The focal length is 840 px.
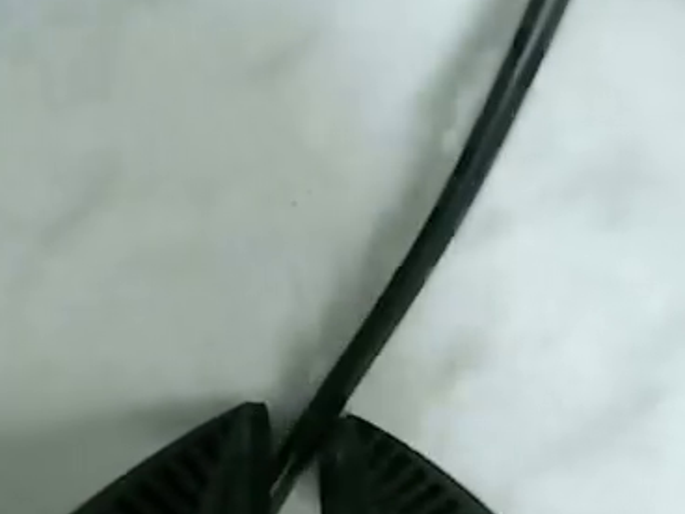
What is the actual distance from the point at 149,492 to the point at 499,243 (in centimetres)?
5.6

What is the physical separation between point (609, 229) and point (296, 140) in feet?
0.14

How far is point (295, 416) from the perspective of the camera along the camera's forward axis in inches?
4.66

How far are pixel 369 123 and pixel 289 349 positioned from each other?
3.3cm

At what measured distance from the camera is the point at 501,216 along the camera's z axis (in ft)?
0.37

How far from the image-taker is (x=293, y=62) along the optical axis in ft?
0.36

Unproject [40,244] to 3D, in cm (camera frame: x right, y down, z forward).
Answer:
(-4.1, -0.2, 11.4)

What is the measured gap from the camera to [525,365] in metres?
0.12

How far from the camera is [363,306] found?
116mm

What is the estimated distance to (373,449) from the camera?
113 millimetres

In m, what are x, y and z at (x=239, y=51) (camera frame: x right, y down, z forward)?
(-0.013, -0.026, 0.110)

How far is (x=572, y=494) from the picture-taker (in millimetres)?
120

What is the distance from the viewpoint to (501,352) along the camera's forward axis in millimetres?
117

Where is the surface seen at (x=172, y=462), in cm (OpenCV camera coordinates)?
(-2.2, 2.7, 10.8)

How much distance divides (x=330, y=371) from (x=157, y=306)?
0.085 feet

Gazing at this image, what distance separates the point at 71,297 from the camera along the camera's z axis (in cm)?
11.5

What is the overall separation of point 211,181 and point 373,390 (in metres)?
0.04

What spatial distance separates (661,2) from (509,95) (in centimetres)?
2.2
